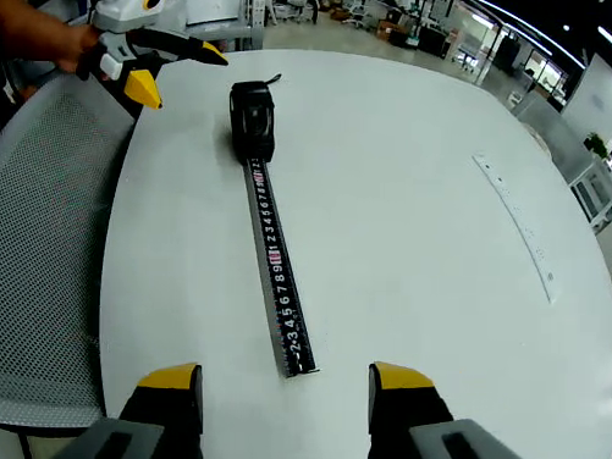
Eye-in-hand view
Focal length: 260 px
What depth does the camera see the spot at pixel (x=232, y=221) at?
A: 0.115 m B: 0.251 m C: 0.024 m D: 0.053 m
B: 0.251 m
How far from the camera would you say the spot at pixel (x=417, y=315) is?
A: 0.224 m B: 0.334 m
A: 0.224 m
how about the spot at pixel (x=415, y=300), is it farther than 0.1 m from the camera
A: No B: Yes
B: Yes
